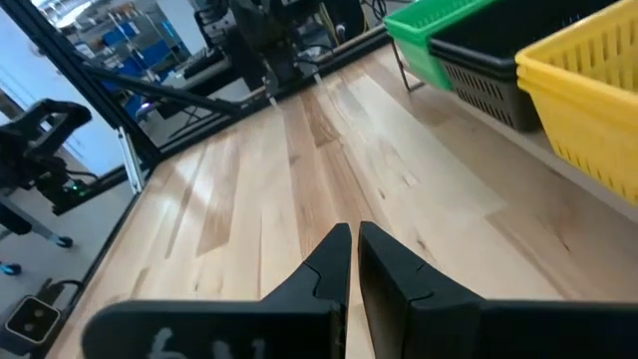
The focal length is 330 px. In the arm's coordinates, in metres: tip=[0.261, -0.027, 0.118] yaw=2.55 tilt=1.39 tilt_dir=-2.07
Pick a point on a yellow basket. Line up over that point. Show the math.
Yellow basket: pixel (574, 96)
Where the gripper would land: below the image
Gap right in the image ≈ 0.104 m
Gap up in the image ≈ 0.058 m
Image right, in the arm's axes = (cos(yaw), sin(yaw)) = (cos(2.55), sin(2.55)) = (-0.830, 0.558)
Image up, in the arm's axes = (-sin(yaw), cos(yaw)) = (-0.558, -0.830)
Move = gap right * image right + gap up * image up = 0.104 * (-0.830, 0.558) + 0.058 * (-0.558, -0.830) = (-0.119, 0.010) m
Target = tip + move = (0.261, -0.027) + (-0.119, 0.010) = (0.142, -0.017) m
Distance to move = sqrt((-0.119)^2 + 0.010^2) = 0.119 m
Lined up before moving (within 0.02 m)? 0.119 >= 0.02, so no
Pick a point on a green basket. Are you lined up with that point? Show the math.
Green basket: pixel (426, 14)
Where the gripper would land: below the image
Gap right in the image ≈ 0.113 m
Gap up in the image ≈ 0.339 m
Image right, in the arm's axes = (cos(yaw), sin(yaw)) = (cos(2.55), sin(2.55)) = (-0.830, 0.558)
Image up, in the arm's axes = (-sin(yaw), cos(yaw)) = (-0.558, -0.830)
Move = gap right * image right + gap up * image up = 0.113 * (-0.830, 0.558) + 0.339 * (-0.558, -0.830) = (-0.283, -0.218) m
Target = tip + move = (0.261, -0.027) + (-0.283, -0.218) = (-0.022, -0.245) m
Distance to move = sqrt((-0.283)^2 + (-0.218)^2) = 0.357 m
Lined up (within 0.02 m)? 0.357 >= 0.02, so no
